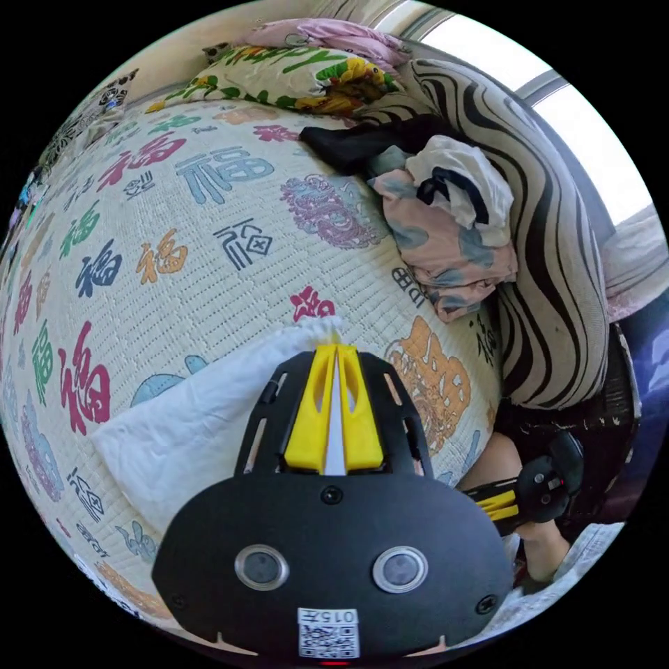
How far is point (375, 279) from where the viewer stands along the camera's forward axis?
0.269 m

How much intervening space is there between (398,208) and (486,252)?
166mm

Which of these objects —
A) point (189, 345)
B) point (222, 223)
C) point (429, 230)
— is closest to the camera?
point (189, 345)

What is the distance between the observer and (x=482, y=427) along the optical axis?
0.288m

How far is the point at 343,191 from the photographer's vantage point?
0.291 meters

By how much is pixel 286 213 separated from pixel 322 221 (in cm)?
5.4

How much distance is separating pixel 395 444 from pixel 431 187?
1.132ft

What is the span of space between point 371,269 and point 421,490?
271mm

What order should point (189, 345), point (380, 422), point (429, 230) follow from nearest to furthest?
point (380, 422) < point (189, 345) < point (429, 230)

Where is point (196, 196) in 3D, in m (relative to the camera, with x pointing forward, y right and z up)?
(0.190, -0.205, 0.210)

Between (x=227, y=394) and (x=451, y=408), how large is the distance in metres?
0.308

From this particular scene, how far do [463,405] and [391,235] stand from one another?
1.046 feet

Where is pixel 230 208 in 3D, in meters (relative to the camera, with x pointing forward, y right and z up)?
(0.207, -0.147, 0.182)

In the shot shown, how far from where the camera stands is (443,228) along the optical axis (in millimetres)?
258

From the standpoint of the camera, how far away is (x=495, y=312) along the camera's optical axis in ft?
1.248

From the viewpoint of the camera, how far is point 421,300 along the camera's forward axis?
29.8cm

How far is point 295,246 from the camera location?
23.1 cm

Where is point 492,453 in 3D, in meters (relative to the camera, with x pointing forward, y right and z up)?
(0.271, 0.302, -0.217)

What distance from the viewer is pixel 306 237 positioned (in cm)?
23.9

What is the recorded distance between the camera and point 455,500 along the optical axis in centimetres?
4.1

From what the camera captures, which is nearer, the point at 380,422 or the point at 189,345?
the point at 380,422

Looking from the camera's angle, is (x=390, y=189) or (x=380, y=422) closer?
(x=380, y=422)

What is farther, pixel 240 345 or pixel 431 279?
pixel 431 279
